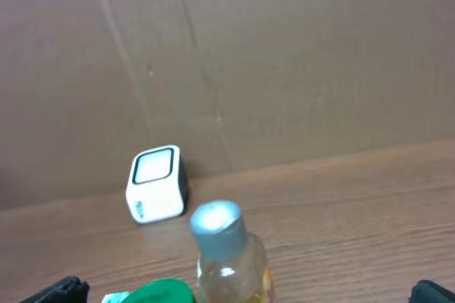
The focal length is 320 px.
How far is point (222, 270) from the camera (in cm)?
19.0
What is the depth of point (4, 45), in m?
0.608
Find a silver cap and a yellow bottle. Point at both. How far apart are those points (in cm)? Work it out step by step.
Silver cap: pixel (218, 228), depth ≈ 18.2 cm
Yellow bottle: pixel (237, 297), depth ≈ 19.4 cm
Offset in the image plane ≈ 4.5 cm
Depth offset = 19.4 - 18.2 = 1.2 cm
Distance = sqrt(offset in the image plane^2 + depth offset^2) = sqrt(4.5^2 + 1.2^2) = 4.7 cm
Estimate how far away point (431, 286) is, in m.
0.086
